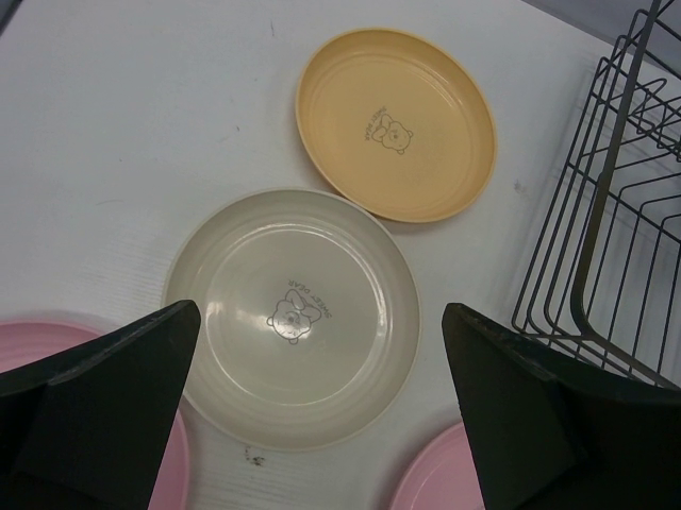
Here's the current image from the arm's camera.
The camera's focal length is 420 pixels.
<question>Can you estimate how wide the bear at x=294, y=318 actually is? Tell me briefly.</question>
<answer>1.3 in wide.</answer>
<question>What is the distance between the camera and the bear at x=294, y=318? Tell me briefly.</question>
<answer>Roughly 13.0 in.</answer>
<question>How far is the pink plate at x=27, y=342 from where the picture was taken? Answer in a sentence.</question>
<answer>The pink plate at x=27, y=342 sits about 10.7 in away.</answer>
